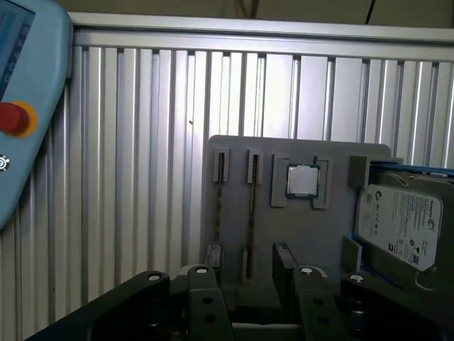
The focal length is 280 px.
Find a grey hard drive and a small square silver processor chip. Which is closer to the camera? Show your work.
Grey hard drive: at (397, 224), depth: about 24.2 cm
Small square silver processor chip: at (304, 181), depth: about 30.5 cm
Compare the depths: 24.2 < 30.5
Closer: grey hard drive
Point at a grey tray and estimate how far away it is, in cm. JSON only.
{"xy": [320, 234], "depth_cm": 32.1}
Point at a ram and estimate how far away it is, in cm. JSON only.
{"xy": [251, 212], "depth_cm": 31.6}
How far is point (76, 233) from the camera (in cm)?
33.0
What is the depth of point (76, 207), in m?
0.328
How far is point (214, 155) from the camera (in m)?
0.299
